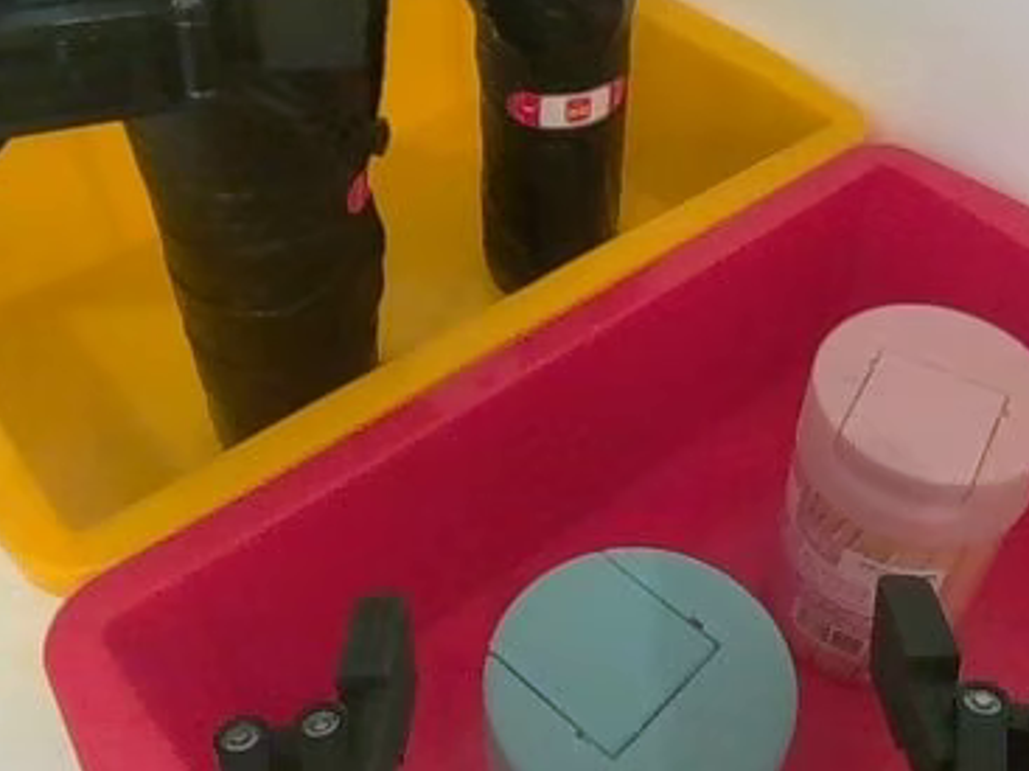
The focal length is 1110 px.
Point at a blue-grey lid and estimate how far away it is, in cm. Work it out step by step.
Pixel: (640, 696)
Endpoints: (486, 695), (794, 695)
Size in the image = 794 - 486 = 308 px
Physical size: about 4.6 cm
Distance = focal length * physical size / size in the image = 1110 * 4.6 / 308 = 16.6 cm
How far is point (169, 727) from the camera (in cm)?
19.6
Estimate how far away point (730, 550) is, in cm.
28.3
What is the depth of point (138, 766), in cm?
17.6
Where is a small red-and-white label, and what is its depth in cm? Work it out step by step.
Pixel: (534, 107)
Endpoints: (512, 115), (623, 100)
Size in the image = sqrt((623 - 512)^2 + (115 - 100)^2) = 112 px
Physical size: about 3.1 cm
Distance = focal length * physical size / size in the image = 1110 * 3.1 / 112 = 30.7 cm
